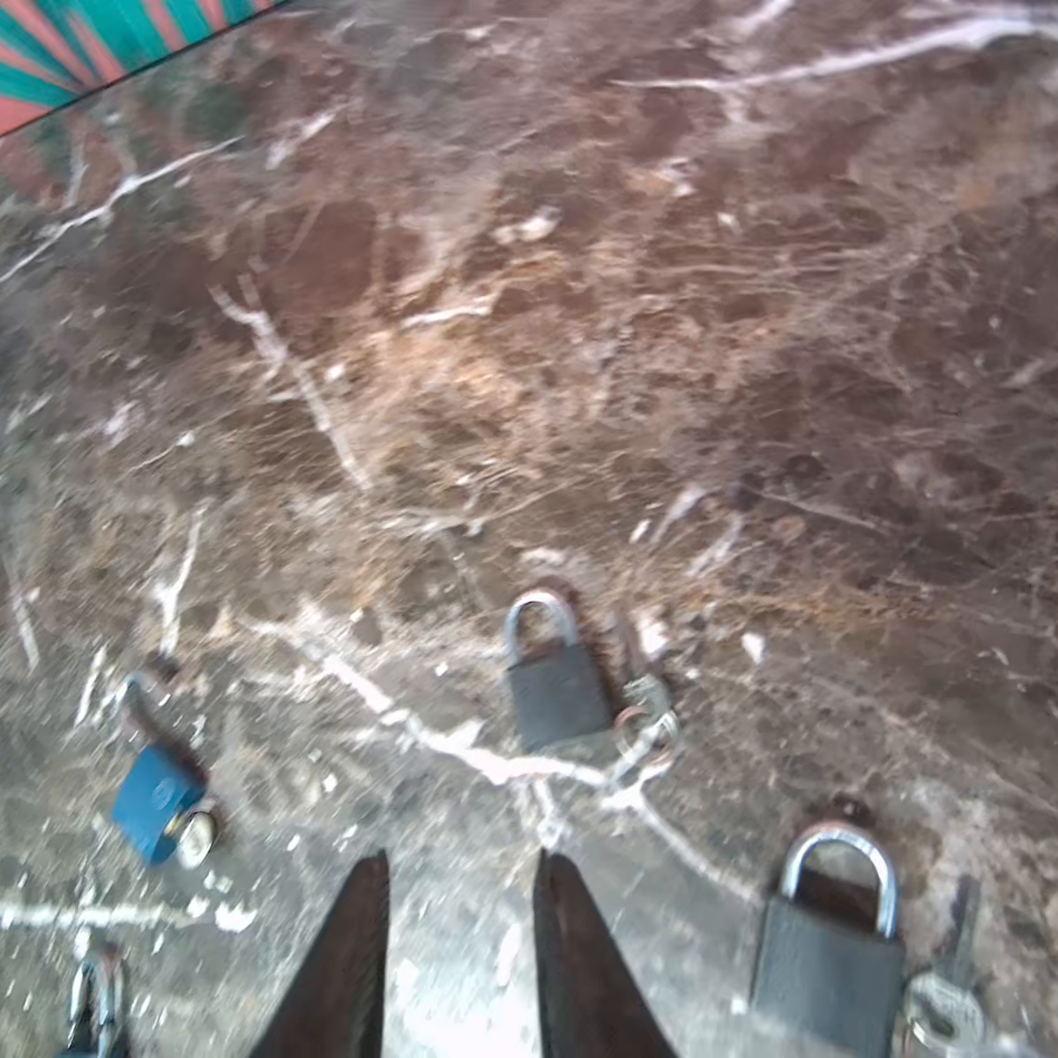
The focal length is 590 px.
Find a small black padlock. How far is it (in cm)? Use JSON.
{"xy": [560, 699], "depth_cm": 19.5}
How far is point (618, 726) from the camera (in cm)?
19.9
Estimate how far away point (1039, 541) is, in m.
0.159
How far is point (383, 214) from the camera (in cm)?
28.8
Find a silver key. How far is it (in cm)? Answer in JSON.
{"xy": [942, 1004], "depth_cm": 15.1}
